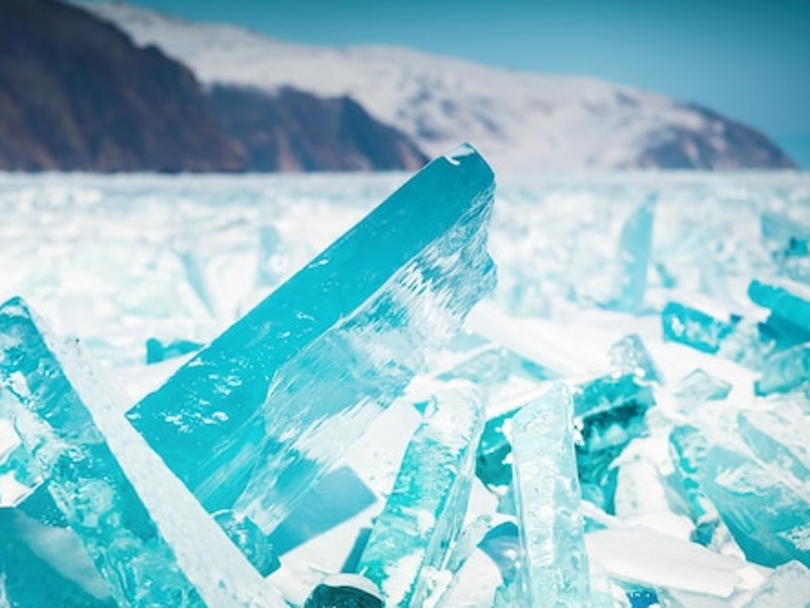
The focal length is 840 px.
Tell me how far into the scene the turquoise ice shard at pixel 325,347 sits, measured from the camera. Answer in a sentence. It's about 177 cm away.
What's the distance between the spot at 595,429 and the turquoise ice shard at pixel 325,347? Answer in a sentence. I'd say 62 cm.
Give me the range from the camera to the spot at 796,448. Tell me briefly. About 183 cm from the camera.
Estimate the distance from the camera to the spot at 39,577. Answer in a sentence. The depth is 174 cm.
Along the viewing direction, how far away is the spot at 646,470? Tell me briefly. Somewhere near 186 cm.
